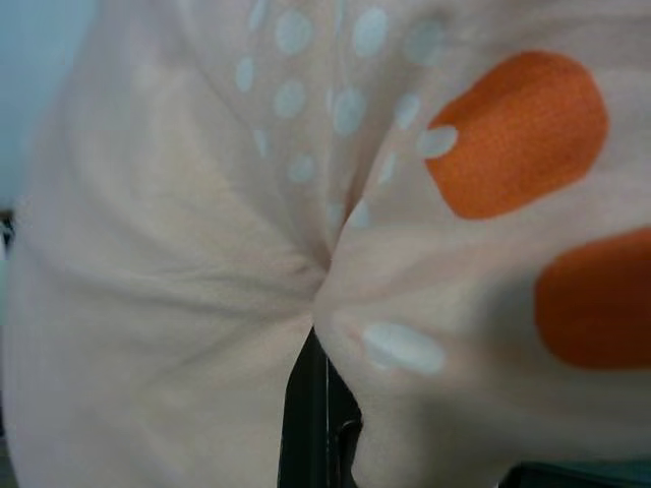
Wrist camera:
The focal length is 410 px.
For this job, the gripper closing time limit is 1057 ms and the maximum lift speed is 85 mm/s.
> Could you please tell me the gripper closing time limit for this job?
1057 ms
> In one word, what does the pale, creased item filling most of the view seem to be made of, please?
Fabric
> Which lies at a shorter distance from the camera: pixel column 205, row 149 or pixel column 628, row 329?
Pixel column 628, row 329 is nearer.
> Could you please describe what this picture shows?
A close-up of a pale, patterned piece of material bunched into folds at the tip of a black gripper finger.
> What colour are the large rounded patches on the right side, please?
Orange
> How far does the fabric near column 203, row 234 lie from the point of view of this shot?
I'd estimate 0.110 m.
